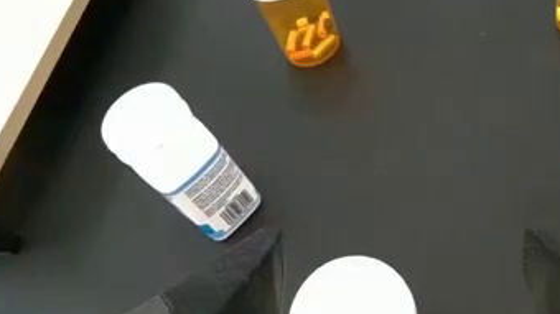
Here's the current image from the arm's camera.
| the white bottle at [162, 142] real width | 3.7 cm |
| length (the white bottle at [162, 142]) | 8.9 cm |
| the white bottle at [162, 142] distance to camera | 23.8 cm |
